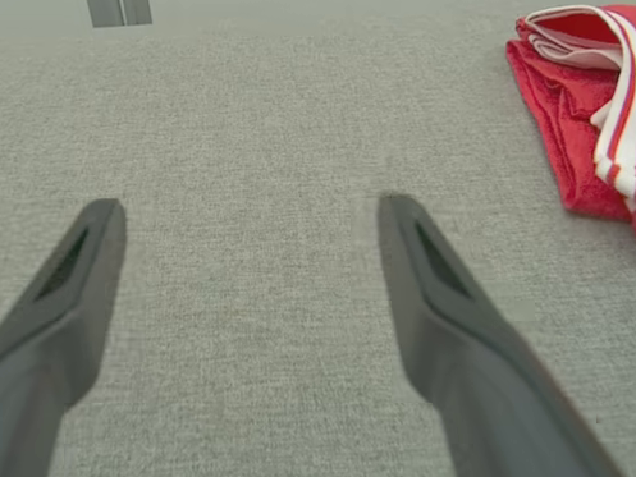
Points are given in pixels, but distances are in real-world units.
- the spot at (264, 50) ↔ the spot at (573, 174) distance: 199 millimeters
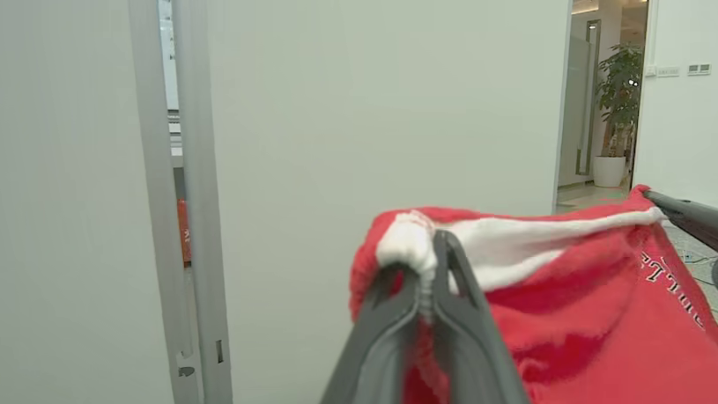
- the spot at (331, 73) ↔ the spot at (297, 42) distance: 70 millimeters
